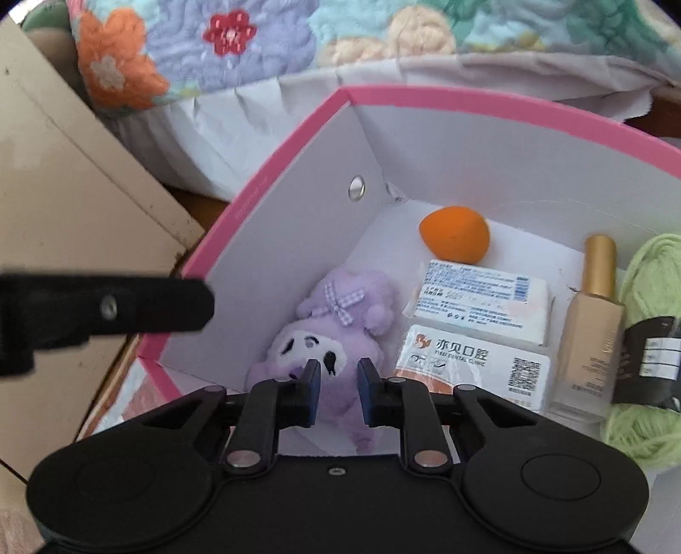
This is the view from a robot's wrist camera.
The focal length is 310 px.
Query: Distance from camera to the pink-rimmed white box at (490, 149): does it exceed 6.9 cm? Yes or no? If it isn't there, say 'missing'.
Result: yes
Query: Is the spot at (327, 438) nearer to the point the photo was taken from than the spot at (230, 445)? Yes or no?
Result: no
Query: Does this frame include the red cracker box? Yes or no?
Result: no
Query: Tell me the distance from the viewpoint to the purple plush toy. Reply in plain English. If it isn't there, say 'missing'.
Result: The purple plush toy sits 18.1 cm from the camera.
